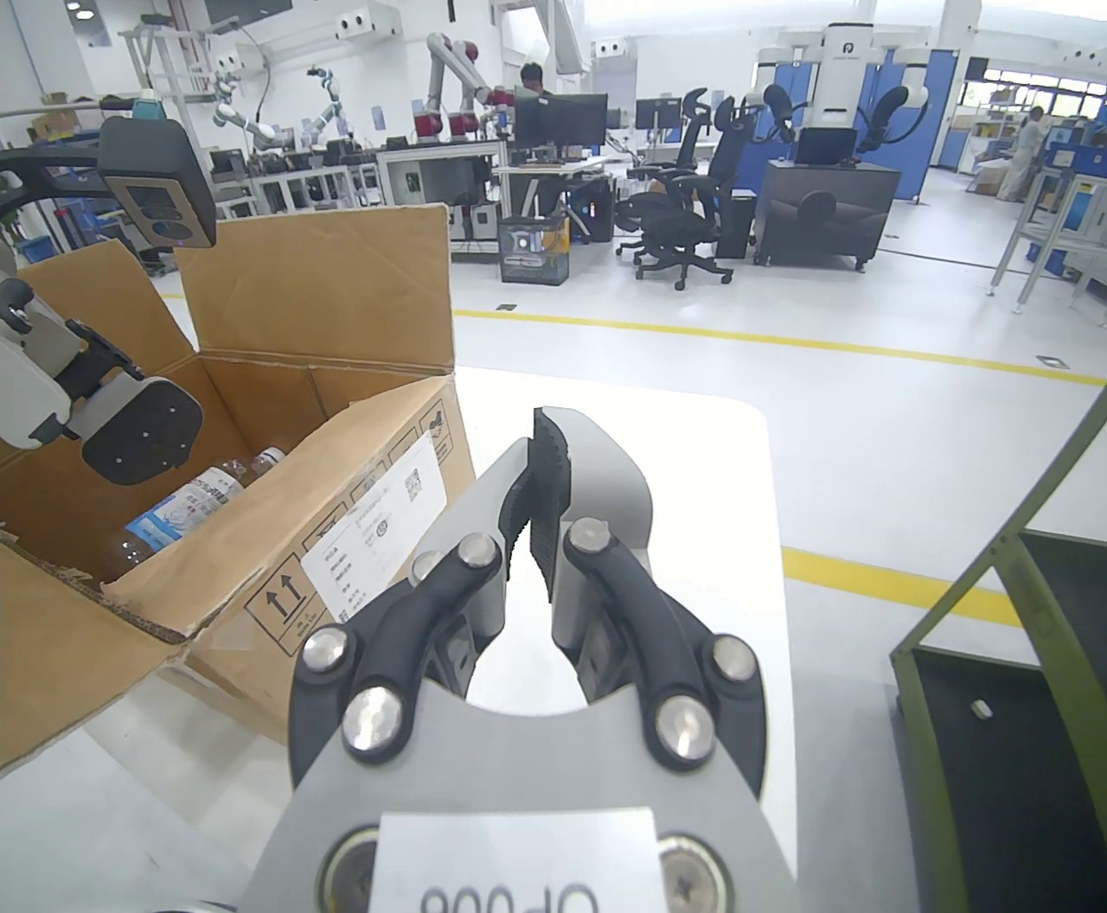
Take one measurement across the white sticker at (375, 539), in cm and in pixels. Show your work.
Real size ≈ 12.0 cm
Opposite edges: (321, 596), (440, 473)
Apparent size = sqrt((440 - 321)^2 + (596 - 473)^2) = 171 px
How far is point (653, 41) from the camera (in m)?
4.514
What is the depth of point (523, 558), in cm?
39.5
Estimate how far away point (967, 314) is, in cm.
218.7
